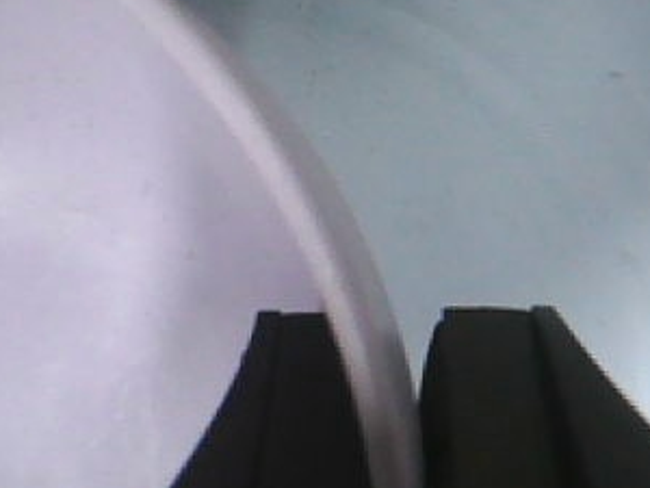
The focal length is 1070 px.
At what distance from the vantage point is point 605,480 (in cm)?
8.3

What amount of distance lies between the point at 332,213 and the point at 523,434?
26 mm

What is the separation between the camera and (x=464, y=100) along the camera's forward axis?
7.66 inches

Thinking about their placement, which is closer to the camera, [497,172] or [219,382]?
[219,382]

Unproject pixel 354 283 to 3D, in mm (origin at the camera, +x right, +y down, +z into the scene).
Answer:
(3, 3, 97)

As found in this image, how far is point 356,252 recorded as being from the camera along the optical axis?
0.100 m

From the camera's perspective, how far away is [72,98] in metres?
0.146

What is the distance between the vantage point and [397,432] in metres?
0.092

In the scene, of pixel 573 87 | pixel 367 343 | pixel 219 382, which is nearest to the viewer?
pixel 367 343

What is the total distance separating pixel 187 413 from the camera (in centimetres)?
15.9

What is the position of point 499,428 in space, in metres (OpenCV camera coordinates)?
(0.016, 0.016, 0.097)

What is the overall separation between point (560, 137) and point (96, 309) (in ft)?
0.278

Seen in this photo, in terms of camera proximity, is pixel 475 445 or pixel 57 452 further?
pixel 57 452

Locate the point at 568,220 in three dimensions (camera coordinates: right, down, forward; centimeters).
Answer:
(4.4, -0.4, 19.1)

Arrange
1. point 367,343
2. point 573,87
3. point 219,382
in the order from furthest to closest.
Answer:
point 573,87, point 219,382, point 367,343

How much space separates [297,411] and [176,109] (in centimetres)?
5.4

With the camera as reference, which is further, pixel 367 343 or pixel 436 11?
pixel 436 11

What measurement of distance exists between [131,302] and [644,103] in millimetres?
91

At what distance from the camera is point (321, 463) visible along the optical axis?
0.090 metres

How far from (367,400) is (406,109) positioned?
11.1 cm

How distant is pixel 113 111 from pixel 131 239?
0.021 metres

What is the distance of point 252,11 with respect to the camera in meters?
0.200

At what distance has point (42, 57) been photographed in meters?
0.142
